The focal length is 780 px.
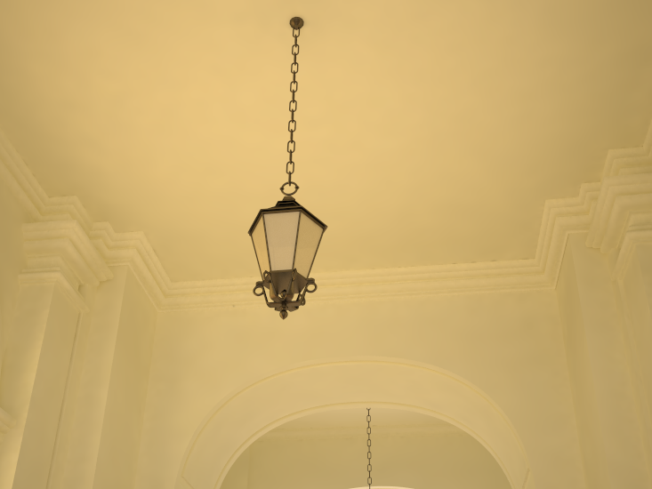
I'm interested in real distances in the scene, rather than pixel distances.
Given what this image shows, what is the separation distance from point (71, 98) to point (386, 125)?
8.77 ft

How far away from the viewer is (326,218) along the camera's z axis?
7.97 meters

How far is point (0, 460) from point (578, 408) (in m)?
5.28

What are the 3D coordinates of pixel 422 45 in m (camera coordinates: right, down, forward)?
(0.73, -1.50, 6.22)

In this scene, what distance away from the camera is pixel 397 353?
27.2 feet

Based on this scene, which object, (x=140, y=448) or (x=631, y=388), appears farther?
(x=140, y=448)

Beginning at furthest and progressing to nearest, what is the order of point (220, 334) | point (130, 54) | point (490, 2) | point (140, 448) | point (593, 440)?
point (220, 334), point (140, 448), point (593, 440), point (130, 54), point (490, 2)

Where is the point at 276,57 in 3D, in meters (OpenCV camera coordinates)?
(-0.39, -1.45, 6.31)

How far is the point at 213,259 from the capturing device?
28.2ft

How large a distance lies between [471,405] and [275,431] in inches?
198

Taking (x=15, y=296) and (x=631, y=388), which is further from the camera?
(x=15, y=296)

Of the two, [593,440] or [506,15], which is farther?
[593,440]

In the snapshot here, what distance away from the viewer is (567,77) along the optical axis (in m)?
6.47

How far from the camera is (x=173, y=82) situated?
652 centimetres

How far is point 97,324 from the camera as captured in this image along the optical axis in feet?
25.6

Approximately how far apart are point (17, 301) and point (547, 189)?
5092 mm

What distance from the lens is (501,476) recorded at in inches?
466

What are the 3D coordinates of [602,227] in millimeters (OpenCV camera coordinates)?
(2488, -142, 7202)

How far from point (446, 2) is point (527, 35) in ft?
2.31

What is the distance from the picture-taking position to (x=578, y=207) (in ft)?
25.1

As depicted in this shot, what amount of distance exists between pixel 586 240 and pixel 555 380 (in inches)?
57.4

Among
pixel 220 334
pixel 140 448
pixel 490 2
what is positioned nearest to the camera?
pixel 490 2

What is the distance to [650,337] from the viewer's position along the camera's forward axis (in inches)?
246
